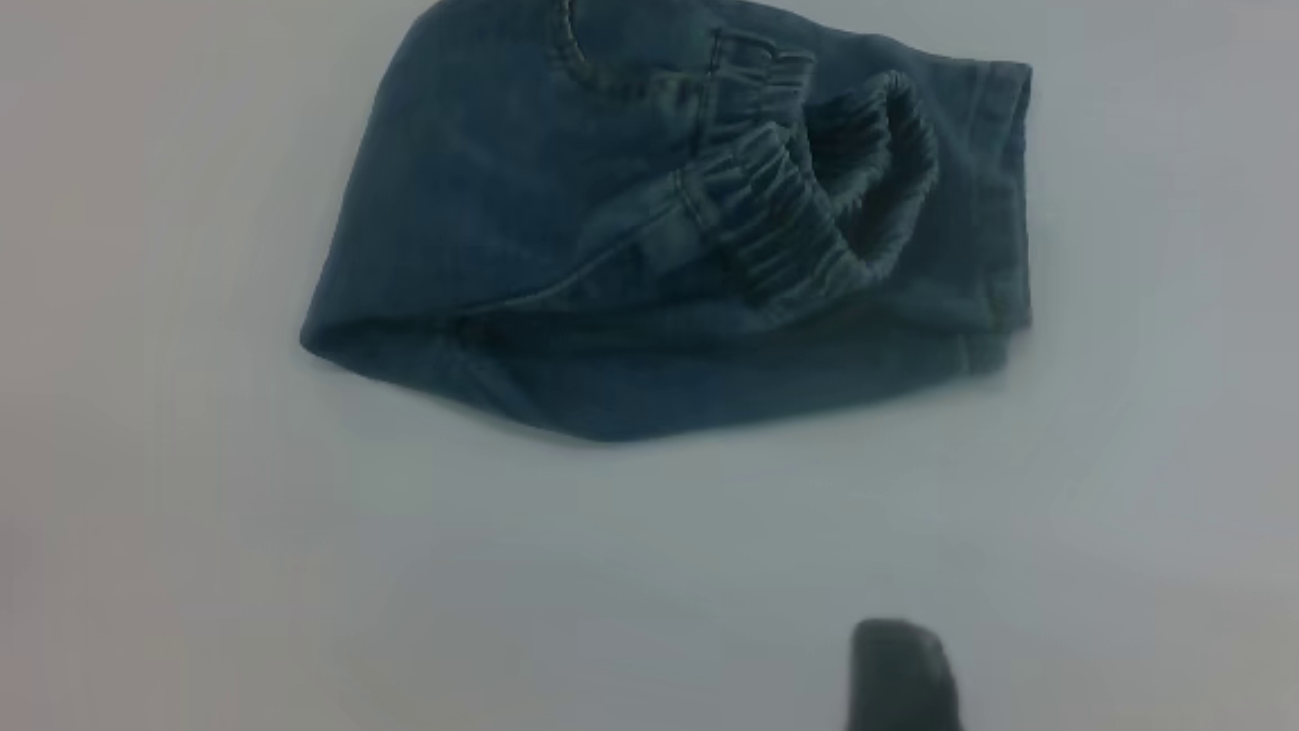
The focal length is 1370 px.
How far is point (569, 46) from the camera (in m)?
0.640
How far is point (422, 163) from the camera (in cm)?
60.7
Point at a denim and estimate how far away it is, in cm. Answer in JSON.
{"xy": [648, 208], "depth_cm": 56.3}
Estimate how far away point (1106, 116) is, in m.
0.666
